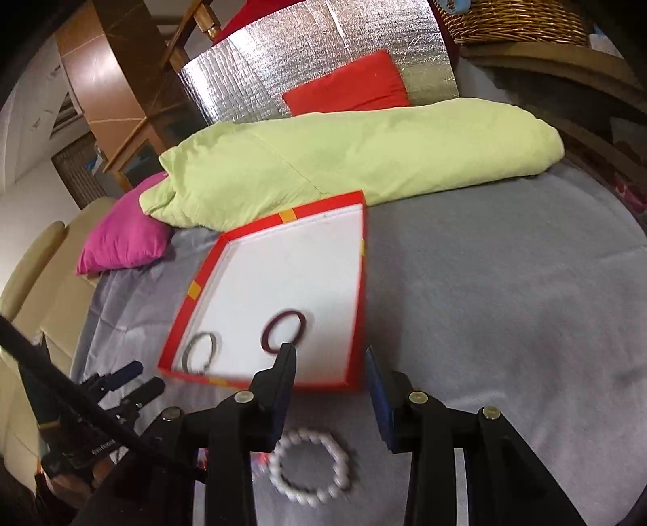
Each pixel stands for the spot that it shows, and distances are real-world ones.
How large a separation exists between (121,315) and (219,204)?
45.2 cm

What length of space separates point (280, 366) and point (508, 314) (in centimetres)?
19.1

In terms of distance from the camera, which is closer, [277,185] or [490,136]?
[490,136]

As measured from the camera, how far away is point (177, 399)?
24.3cm

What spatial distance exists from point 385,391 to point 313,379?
0.421ft

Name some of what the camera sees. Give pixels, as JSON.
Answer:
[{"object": "white bead bracelet", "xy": [310, 467]}]

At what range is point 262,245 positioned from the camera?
38.3cm

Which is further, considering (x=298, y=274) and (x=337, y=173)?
(x=337, y=173)

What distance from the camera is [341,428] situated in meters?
0.166

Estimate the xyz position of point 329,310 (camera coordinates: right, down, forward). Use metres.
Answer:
(0.001, 0.024, 0.243)

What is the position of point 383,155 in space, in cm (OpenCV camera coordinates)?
(7.9, -18.4, 31.1)

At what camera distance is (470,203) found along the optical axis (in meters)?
0.280

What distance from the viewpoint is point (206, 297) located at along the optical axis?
0.354 m

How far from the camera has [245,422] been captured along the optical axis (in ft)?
0.228

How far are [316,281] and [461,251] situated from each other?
0.536 ft

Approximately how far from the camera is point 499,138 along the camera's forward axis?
0.238 meters

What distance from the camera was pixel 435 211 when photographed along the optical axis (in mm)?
293

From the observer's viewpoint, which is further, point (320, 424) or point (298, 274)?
point (298, 274)
